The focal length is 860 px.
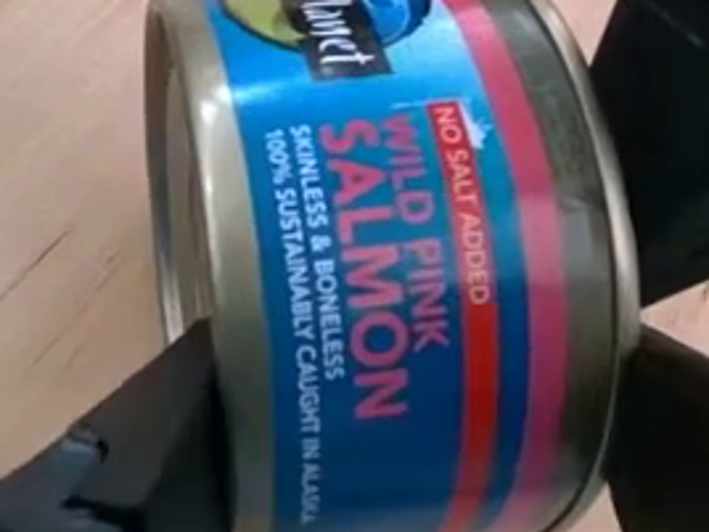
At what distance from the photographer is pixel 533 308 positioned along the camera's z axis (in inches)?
3.61

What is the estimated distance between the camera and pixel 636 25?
100 mm

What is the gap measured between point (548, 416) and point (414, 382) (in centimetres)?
1.6

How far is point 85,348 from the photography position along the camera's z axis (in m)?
0.152

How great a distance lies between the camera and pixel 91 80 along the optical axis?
16.0cm

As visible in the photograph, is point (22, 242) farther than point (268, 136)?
Yes

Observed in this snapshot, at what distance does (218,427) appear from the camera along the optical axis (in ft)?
0.285

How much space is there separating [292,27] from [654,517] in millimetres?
64

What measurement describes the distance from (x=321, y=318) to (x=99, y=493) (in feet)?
0.098

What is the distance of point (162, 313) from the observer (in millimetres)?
148

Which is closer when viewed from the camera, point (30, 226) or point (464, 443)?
point (464, 443)

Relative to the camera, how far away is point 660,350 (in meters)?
0.095

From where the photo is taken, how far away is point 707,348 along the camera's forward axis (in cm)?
21.4

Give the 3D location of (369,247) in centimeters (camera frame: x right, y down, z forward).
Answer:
(0.1, -0.2, 8.9)

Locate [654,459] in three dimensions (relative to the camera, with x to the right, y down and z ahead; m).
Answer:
(0.030, 0.019, 0.087)

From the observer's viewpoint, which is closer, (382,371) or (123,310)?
(382,371)

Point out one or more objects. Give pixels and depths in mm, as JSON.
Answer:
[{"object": "salmon can", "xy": [398, 258], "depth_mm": 89}]
